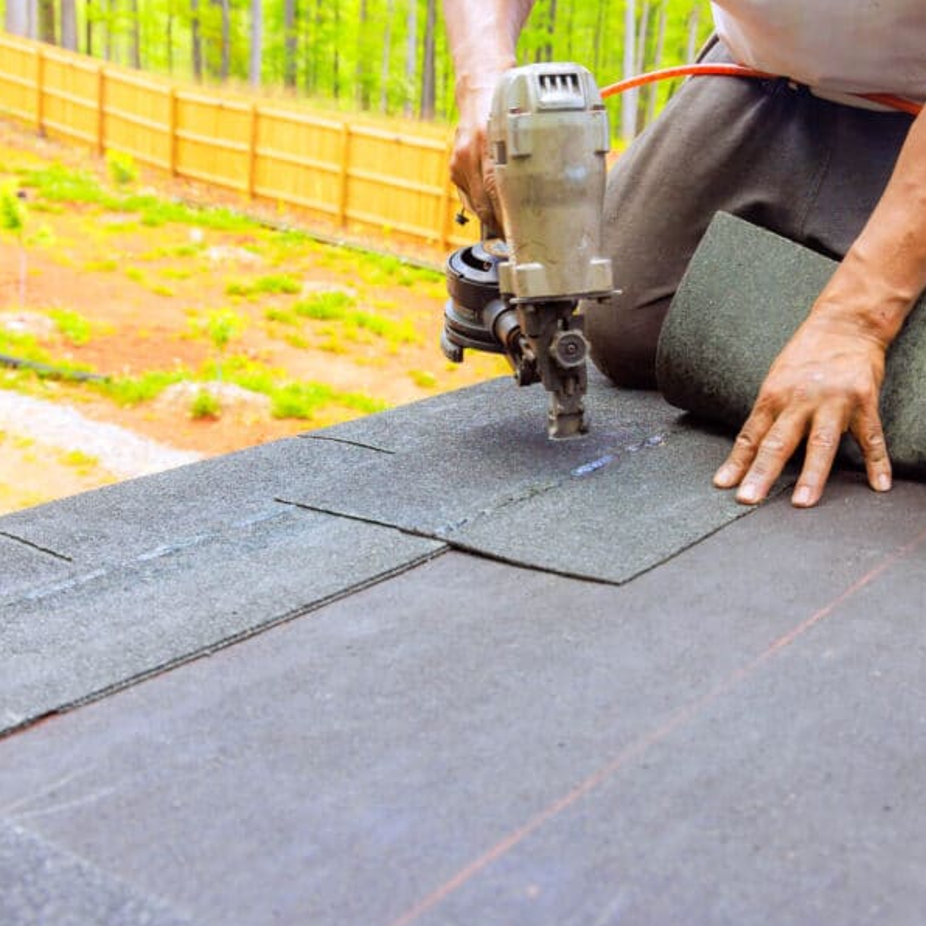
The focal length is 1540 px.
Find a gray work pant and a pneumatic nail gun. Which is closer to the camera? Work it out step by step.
Gray work pant: pixel (832, 205), depth ≈ 123.4 cm
Pneumatic nail gun: pixel (538, 240), depth ≈ 107.8 cm
Comparison: 107.8 < 123.4
Closer: pneumatic nail gun
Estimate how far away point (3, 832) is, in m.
0.682
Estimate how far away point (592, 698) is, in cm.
77.5
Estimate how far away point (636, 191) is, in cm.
131.3
